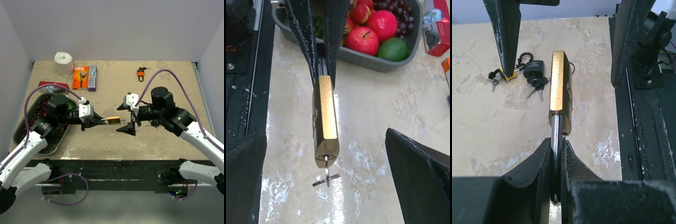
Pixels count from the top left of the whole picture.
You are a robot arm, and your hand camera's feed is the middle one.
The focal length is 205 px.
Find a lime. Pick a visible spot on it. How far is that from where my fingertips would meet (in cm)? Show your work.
Where the fingertips would meet: pixel (325, 133), depth: about 14.9 cm
Lime: pixel (393, 48), depth: about 46.3 cm
Forward = object depth - fingertip depth = 46.3 - 14.9 = 31.4 cm
Right of the fingertips: about 15.2 cm
Down from the fingertips: about -15.5 cm
Distance = sqrt(forward^2 + right^2 + down^2) = sqrt(31.4^2 + 15.2^2 + (-15.5)^2) = 38.2 cm
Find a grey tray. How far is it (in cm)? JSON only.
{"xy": [375, 64], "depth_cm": 46.7}
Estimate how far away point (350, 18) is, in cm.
47.6
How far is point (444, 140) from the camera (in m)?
0.46
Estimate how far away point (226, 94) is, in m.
0.44
